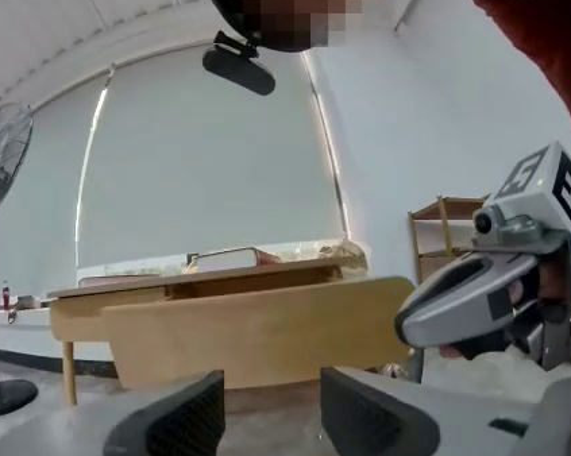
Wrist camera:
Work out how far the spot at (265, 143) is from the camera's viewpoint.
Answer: roughly 4.1 ft
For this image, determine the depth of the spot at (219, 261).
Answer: roughly 1.5 ft
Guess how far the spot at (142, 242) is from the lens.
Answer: roughly 3.4 ft
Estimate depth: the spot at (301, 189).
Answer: roughly 4.1 ft
